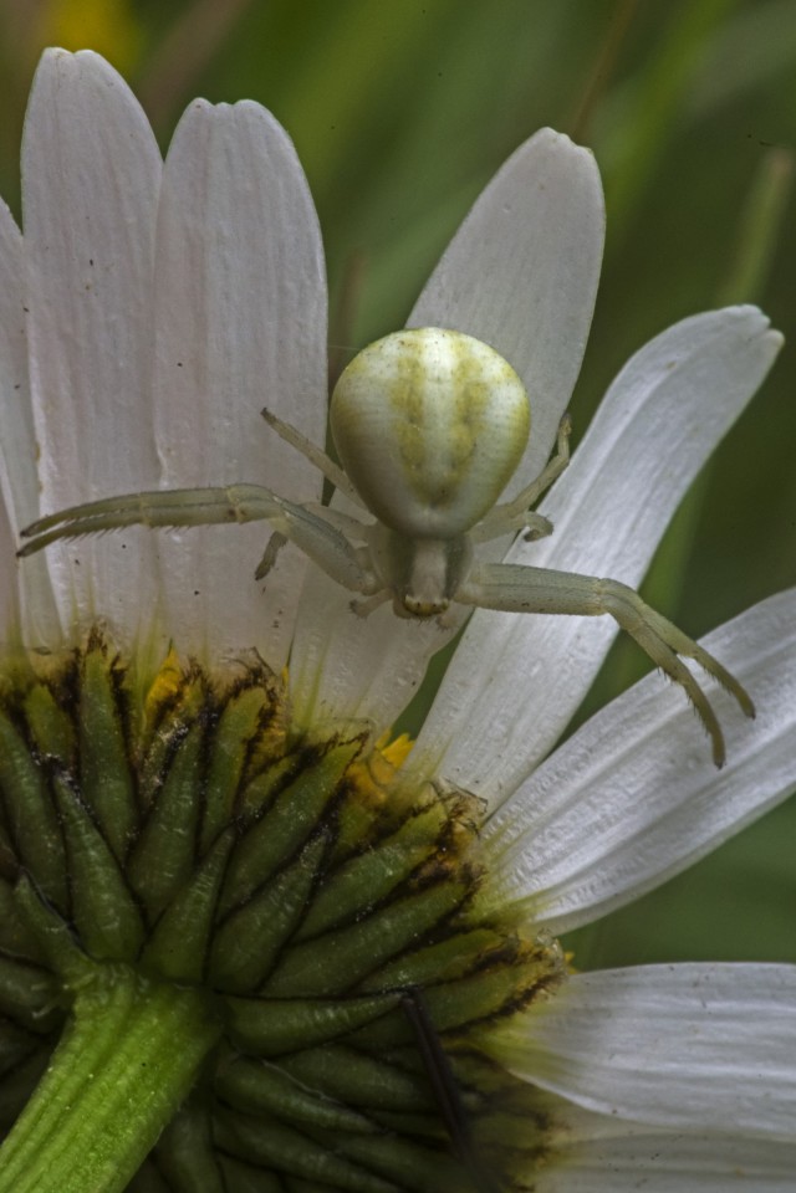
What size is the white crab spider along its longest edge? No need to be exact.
I'd guess 2 centimetres.
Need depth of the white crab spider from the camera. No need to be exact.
That's 8 centimetres.
